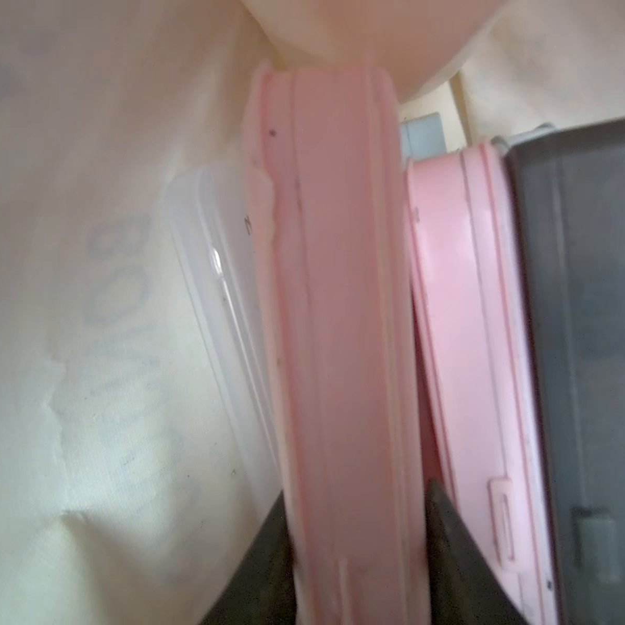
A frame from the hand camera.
Measure the gap from the fingertips to the pink case at (466,276). Roughly is fine.
~6 centimetres
